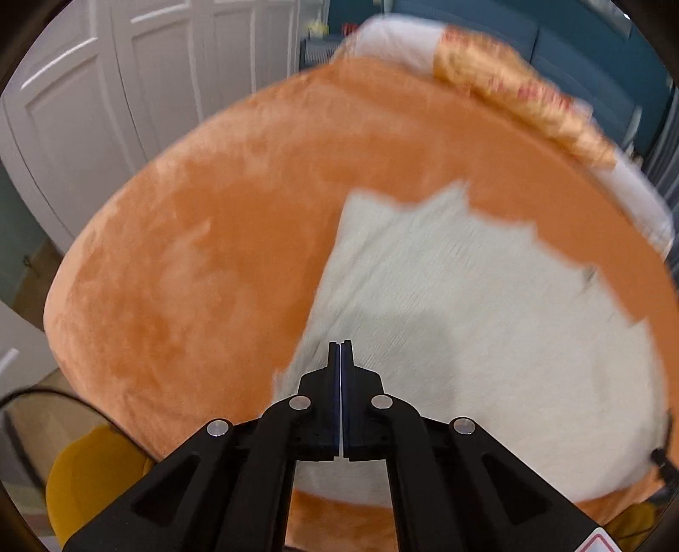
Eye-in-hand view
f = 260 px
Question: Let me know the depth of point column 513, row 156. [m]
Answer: 0.390

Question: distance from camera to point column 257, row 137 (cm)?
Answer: 27.9

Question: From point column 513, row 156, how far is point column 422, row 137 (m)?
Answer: 0.228

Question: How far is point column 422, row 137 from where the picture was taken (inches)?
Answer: 13.3

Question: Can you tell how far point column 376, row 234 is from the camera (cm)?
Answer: 20.5

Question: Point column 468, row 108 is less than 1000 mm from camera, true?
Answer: Yes.

